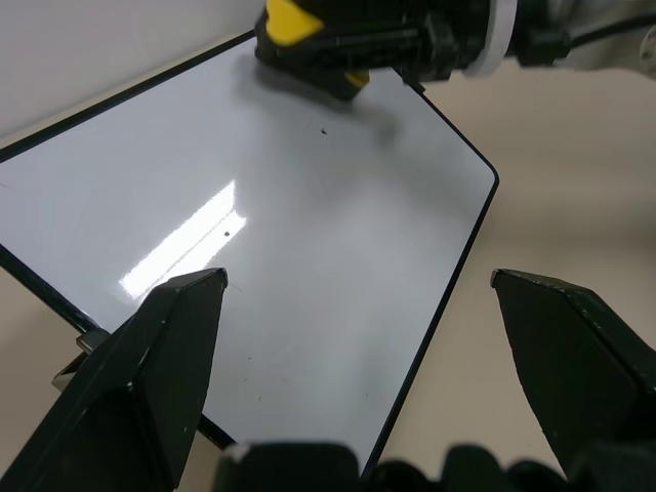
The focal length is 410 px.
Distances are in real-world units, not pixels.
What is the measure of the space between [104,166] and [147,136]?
0.084ft

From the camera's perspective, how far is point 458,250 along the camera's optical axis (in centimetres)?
26.5

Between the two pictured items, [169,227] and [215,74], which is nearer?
[169,227]

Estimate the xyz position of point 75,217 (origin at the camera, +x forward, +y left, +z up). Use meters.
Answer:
(0.158, 0.099, 0.012)

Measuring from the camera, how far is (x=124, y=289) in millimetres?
157

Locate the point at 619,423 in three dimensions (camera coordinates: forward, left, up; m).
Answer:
(0.062, -0.045, -0.027)

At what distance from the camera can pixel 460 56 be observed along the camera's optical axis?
0.20 meters

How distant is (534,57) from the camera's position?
0.655 feet

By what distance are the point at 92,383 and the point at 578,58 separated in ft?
0.82

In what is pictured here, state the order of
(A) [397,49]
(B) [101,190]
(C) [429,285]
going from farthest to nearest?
(C) [429,285], (A) [397,49], (B) [101,190]

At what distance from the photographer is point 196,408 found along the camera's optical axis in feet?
0.27

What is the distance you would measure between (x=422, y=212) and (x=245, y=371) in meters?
0.15

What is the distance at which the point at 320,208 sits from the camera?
0.22 meters

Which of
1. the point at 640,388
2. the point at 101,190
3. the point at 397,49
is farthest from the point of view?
the point at 397,49

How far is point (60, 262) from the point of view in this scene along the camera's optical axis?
0.490 feet

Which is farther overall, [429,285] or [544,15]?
[429,285]

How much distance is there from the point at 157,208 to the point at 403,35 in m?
0.14

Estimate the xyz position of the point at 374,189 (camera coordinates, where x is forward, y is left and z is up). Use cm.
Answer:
(24.7, -2.9, 3.6)

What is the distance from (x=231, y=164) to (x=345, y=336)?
0.10 metres

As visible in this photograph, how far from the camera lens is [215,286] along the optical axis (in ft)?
0.32

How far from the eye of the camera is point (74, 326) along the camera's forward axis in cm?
14.4

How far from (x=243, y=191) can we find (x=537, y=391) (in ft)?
0.51
